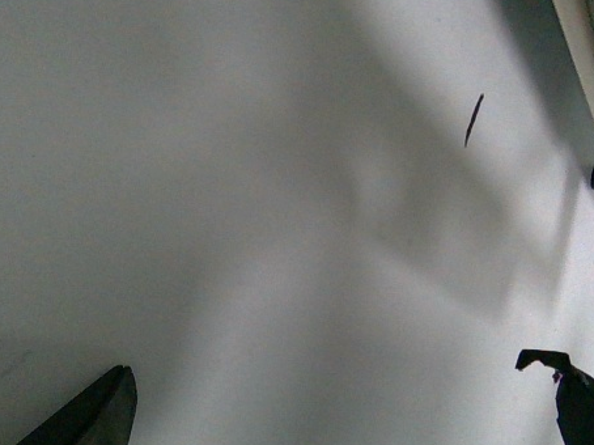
Based on this photo, what's the distance between point 297,295 and point 267,409?
(1) 4.6 cm (2) 1.9 cm (3) 3.0 cm (4) 1.2 cm
Answer: (3)
Figure out whether point 66,122 or point 270,22 is nearer the camera.
(1) point 66,122 (2) point 270,22
Answer: (1)
I want to know how far point 50,258 is from the camera.
(1) 1.8 cm (2) 8.6 cm (3) 3.1 cm (4) 5.1 cm
Answer: (2)
Need depth of point 297,295 from the camera.
(1) 8.4 cm (2) 3.4 cm (3) 13.3 cm (4) 5.3 cm
Answer: (3)
What depth does the camera see point 267,409 at?
(1) 6.3 cm (2) 26.3 cm (3) 12.9 cm
Answer: (3)
